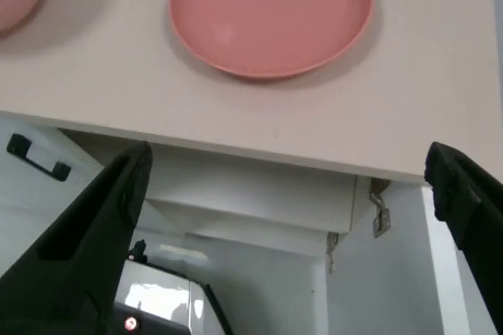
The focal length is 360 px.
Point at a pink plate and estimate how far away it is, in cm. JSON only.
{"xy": [270, 19], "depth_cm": 31.2}
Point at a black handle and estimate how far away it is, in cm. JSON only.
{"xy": [20, 143], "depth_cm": 38.3}
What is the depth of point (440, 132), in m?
0.258
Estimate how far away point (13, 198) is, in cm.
84.8
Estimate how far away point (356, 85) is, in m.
0.278
